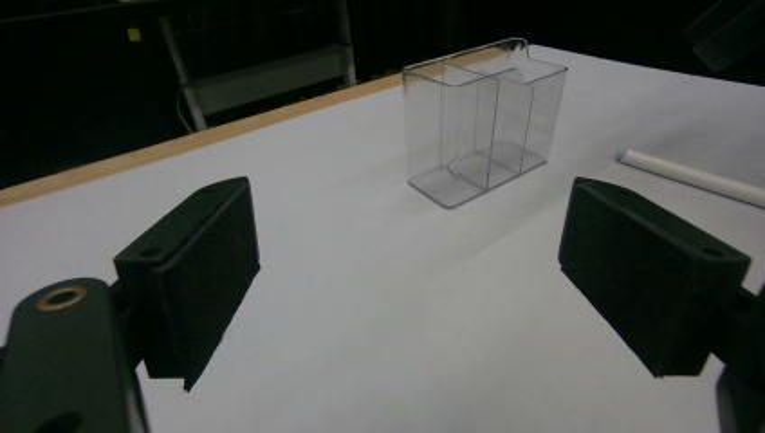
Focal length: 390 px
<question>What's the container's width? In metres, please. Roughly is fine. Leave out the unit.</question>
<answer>0.13</answer>
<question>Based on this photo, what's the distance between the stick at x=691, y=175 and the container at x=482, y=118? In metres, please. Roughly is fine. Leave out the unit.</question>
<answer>0.19</answer>
